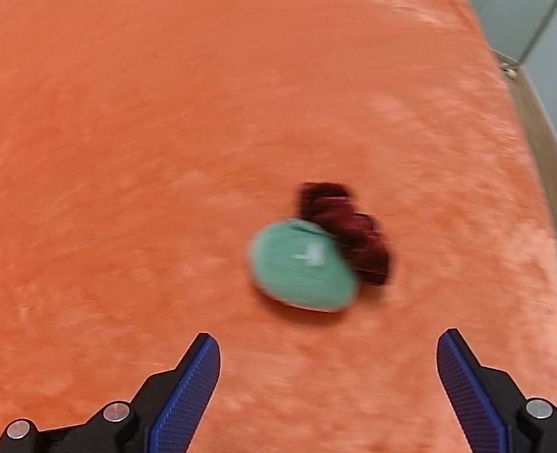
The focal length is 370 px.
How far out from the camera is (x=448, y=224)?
12.48 inches

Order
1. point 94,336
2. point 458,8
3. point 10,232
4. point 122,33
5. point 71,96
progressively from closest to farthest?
point 94,336
point 10,232
point 71,96
point 122,33
point 458,8

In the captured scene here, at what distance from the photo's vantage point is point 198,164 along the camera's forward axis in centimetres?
29.9

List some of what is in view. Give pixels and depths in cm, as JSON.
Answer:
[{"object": "orange bed", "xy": [82, 144], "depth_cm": 28.7}]

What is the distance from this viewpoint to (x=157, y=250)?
0.831 ft

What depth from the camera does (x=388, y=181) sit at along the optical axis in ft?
1.081

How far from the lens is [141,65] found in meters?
0.353

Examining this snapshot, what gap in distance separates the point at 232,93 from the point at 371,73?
0.590 feet

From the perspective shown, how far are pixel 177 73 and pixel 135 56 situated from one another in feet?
0.200

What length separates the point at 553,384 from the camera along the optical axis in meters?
0.246

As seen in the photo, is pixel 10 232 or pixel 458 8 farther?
pixel 458 8

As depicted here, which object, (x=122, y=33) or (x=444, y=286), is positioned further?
(x=122, y=33)

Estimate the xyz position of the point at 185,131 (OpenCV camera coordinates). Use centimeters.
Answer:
(-8.3, -8.3, 31.6)

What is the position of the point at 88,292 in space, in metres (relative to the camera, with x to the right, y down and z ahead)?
(-0.129, 0.043, 0.226)

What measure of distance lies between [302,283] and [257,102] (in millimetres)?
202

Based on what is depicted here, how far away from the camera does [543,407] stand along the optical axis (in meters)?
0.063

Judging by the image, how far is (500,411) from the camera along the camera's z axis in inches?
2.65

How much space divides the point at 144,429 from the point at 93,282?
0.183m
